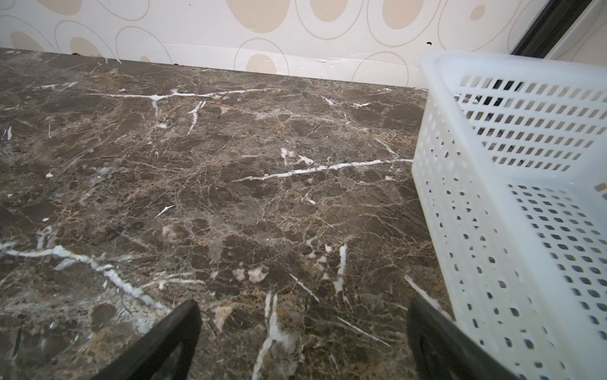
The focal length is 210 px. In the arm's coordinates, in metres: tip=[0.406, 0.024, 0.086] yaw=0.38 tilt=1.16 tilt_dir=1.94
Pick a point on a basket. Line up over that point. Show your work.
Basket: at (511, 160)
Spot straight below the gripper: (298, 336)
Error right in the image ≈ 0.231 m
Error up in the image ≈ 0.154 m
Image right, in the arm's axes = (cos(yaw), sin(yaw)) = (cos(0.38), sin(0.38)) = (0.929, 0.371)
Image up, in the arm's axes = (-sin(yaw), cos(yaw)) = (-0.371, 0.929)
Move = error right · image right + error up · image up = 0.231 · (0.929, 0.371) + 0.154 · (-0.371, 0.929) = (0.157, 0.229) m
Goal = tip + move = (0.406, 0.024) + (0.157, 0.229) = (0.563, 0.253) m
Length of the move = √(0.157² + 0.229²) = 0.278 m
Lined up to begin with (within 0.02 m)? 0.278 ≥ 0.02, so no
